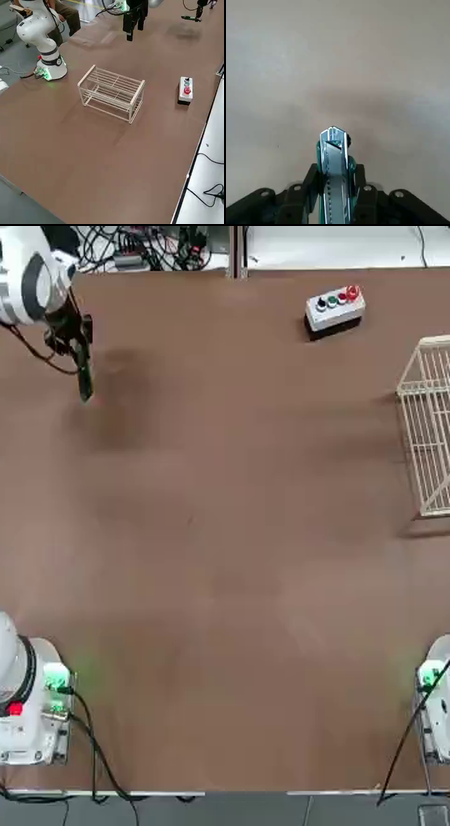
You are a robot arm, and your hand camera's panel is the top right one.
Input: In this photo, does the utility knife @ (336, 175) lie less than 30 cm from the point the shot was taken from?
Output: Yes
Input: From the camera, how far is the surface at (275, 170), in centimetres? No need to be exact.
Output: 24 cm
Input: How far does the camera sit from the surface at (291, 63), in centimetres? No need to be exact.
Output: 22 cm
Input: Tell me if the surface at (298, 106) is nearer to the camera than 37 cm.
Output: Yes
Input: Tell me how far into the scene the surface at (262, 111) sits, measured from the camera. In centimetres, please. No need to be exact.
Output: 22 cm
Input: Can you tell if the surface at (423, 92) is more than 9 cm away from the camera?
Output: Yes
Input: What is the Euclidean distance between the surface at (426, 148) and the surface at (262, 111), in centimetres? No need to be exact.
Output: 21 cm
